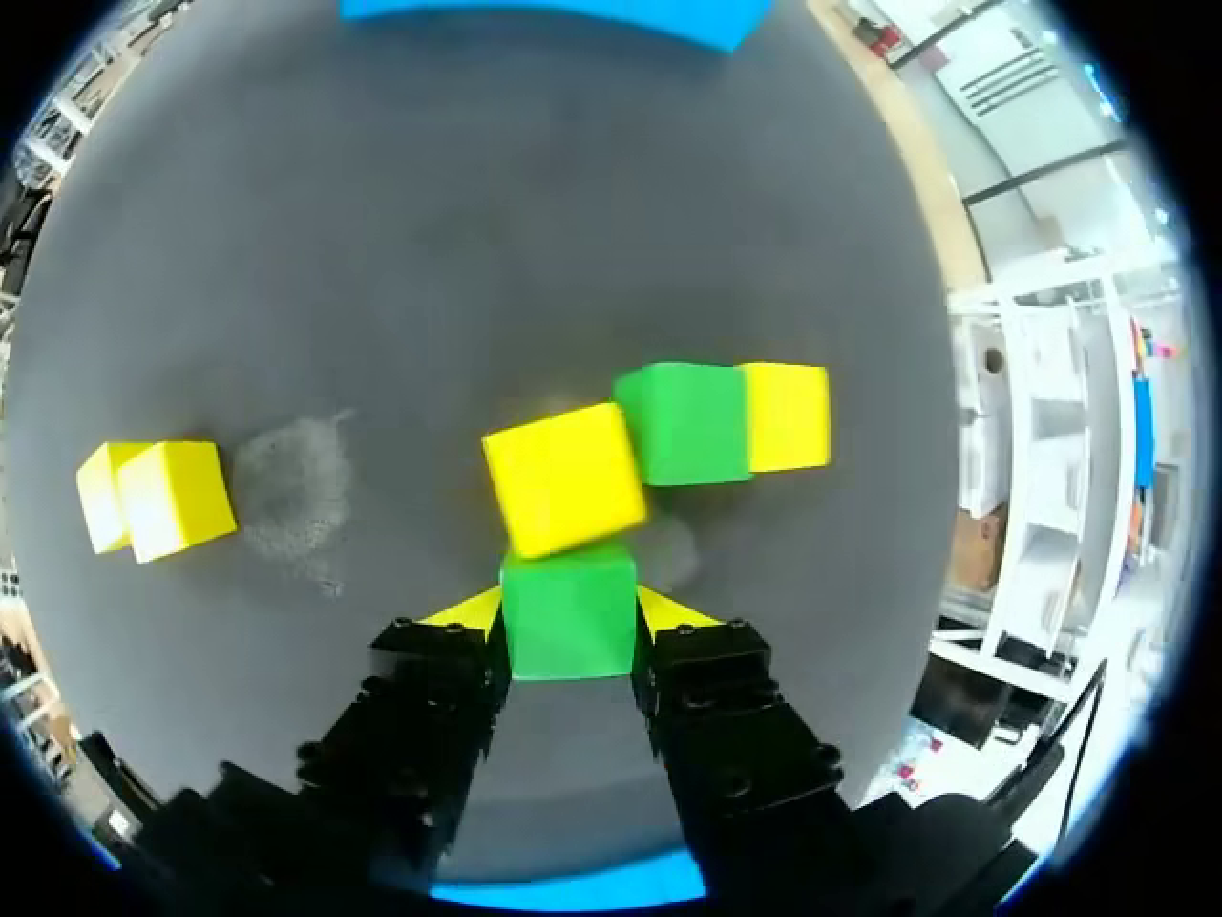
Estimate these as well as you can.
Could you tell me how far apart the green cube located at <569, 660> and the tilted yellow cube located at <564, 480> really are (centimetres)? 4.3
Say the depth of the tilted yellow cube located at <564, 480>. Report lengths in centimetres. 8.8
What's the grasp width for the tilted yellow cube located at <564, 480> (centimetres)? 3.2
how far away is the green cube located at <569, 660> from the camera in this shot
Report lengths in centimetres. 8.6
